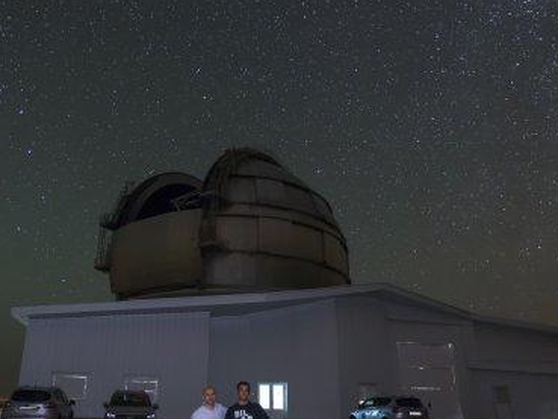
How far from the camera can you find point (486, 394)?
3037cm

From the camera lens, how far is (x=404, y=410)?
69.4 ft

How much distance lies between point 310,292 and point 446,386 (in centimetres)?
991

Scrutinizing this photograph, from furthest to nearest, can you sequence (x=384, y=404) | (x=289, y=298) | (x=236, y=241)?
1. (x=236, y=241)
2. (x=289, y=298)
3. (x=384, y=404)

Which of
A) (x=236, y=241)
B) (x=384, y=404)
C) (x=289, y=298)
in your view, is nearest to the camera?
(x=384, y=404)

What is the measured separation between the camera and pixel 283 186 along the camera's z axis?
36.4m

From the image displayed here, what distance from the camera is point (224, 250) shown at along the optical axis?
32773 millimetres

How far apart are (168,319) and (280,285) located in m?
7.62

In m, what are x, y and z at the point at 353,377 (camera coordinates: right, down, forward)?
(3.59, 8.27, 26.69)

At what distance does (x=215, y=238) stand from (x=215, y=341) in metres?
6.13

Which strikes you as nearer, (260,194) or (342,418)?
(342,418)

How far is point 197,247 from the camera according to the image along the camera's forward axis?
33.1 meters

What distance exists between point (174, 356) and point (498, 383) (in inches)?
702

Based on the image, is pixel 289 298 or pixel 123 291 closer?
pixel 289 298

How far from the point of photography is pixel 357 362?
89.0 feet

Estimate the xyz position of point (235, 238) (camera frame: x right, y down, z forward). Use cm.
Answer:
(-273, 180, 3328)

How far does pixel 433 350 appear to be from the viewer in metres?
30.5

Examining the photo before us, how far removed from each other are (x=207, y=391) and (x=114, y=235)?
3282 cm

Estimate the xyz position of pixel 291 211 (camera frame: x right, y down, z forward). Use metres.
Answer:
(0.71, 0.16, 35.45)

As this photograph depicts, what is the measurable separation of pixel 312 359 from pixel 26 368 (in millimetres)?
16210

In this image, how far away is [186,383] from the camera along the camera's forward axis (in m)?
27.5

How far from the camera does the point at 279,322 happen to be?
2916cm
